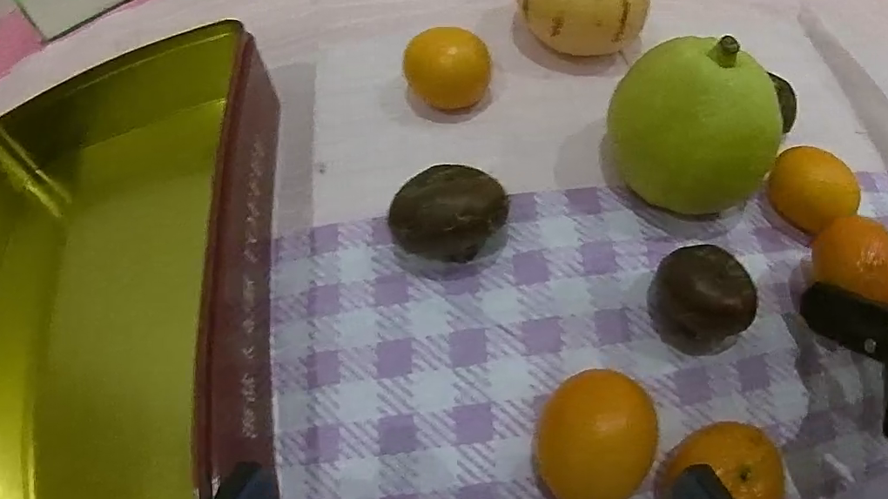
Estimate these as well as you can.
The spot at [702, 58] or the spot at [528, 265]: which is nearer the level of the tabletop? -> spot at [528, 265]
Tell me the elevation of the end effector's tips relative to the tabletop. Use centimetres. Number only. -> 3.9
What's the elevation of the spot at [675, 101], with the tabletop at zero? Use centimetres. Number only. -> 5.0
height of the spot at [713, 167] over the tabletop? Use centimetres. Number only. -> 3.7
